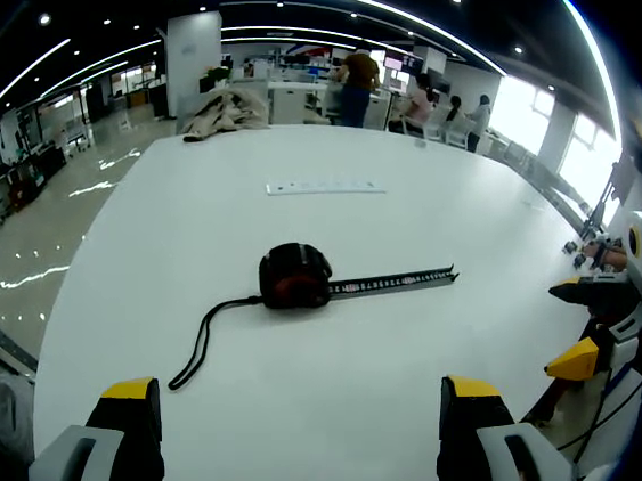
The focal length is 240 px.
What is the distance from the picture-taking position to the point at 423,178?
2.371 feet

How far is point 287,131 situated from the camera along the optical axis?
902mm

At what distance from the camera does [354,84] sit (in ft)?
8.097

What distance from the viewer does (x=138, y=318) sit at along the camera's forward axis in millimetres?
258

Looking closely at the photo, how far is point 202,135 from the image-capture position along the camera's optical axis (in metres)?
0.779

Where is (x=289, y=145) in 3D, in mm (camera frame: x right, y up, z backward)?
(-105, 323, -772)

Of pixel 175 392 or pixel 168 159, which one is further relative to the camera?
pixel 168 159

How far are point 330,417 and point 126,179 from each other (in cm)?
78.8

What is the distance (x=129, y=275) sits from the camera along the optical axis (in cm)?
30.7

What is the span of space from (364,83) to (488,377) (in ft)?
9.980

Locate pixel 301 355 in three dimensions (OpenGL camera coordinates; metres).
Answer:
(-0.023, -0.135, -0.264)

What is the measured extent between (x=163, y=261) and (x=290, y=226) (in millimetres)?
234

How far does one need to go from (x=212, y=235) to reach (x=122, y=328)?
0.732 ft

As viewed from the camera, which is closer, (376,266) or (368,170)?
(376,266)

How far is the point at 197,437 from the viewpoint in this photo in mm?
167

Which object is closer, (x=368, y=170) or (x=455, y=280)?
(x=455, y=280)

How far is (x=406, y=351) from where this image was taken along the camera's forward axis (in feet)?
0.921

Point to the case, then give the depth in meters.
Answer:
(295,277), 0.268 meters
